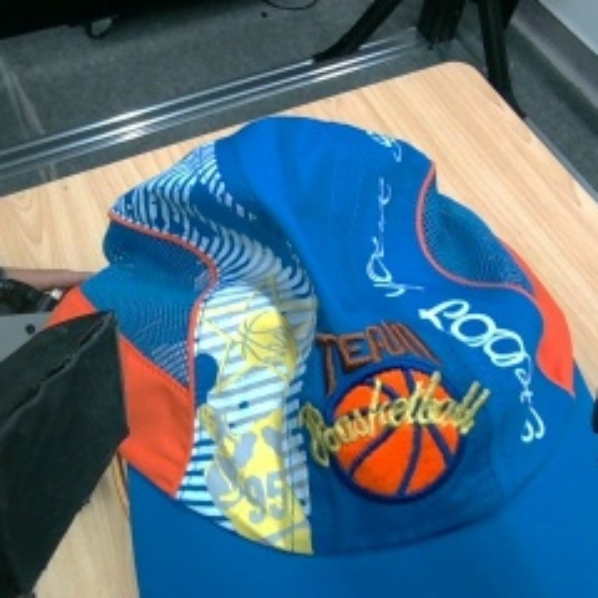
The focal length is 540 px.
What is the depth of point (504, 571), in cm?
13.3
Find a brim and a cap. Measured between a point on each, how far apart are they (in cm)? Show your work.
Brim: at (564, 544), depth ≈ 14.0 cm
Cap: at (360, 449), depth ≈ 12.5 cm
Difference across the image ≈ 6.2 cm
Depth difference = 14.0 - 12.5 = 1.5 cm
Total distance = sqrt(difference across the image^2 + depth difference^2) = sqrt(6.2^2 + 1.5^2) = 6.4 cm
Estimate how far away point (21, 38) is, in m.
1.43
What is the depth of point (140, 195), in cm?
18.2
